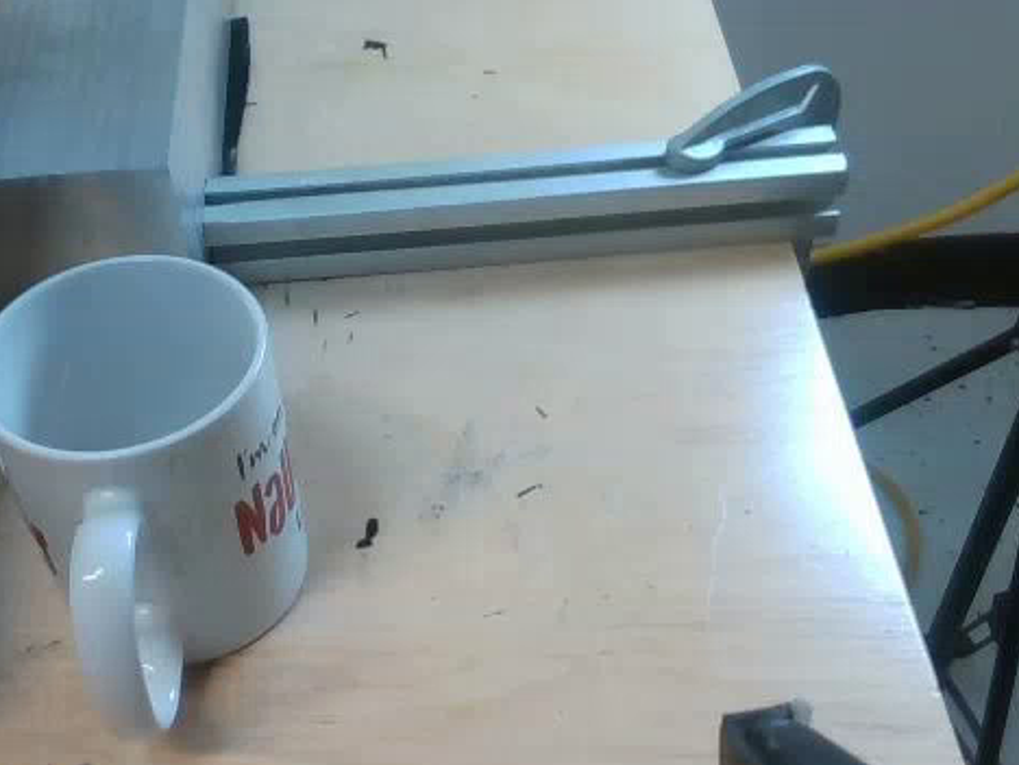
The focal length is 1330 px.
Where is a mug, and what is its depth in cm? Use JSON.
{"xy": [151, 454], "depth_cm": 33.9}
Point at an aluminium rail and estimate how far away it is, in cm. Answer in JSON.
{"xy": [519, 192], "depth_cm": 49.5}
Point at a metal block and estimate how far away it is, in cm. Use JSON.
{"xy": [72, 149], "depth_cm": 45.0}
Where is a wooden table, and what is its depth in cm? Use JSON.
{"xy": [562, 563], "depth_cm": 42.2}
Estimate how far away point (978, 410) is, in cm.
146.4
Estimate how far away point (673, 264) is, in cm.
50.8
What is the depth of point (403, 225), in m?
0.502
